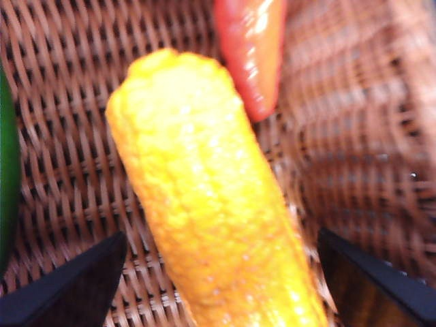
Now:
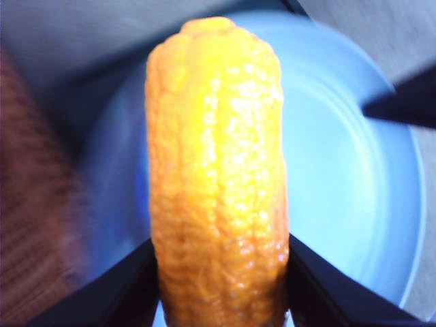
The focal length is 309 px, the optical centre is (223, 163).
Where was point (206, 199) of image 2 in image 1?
moved
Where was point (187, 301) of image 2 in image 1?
moved
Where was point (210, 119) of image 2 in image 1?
moved
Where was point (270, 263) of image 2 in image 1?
moved
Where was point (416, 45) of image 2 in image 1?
out of view
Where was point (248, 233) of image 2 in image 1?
moved
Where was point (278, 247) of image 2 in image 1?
moved
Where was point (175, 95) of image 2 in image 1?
moved
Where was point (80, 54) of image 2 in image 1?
out of view
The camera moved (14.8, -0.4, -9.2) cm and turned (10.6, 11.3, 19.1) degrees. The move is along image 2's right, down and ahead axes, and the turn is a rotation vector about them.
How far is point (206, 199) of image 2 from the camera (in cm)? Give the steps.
In image 1: it moved, so can't triangulate
Depth by eye ≈ 8.5 cm
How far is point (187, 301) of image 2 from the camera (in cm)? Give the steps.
In image 1: it moved, so can't triangulate
Depth by eye ≈ 8.8 cm
